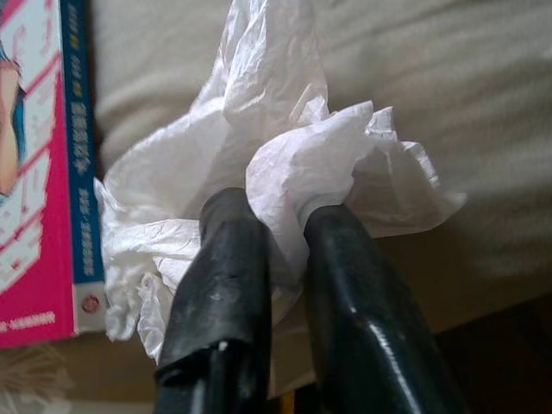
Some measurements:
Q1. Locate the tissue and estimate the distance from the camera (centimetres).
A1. (285, 185), 8.0 centimetres

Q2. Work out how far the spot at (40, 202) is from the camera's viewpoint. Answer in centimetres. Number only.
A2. 13.6

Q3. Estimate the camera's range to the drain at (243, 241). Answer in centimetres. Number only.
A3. Not in frame.

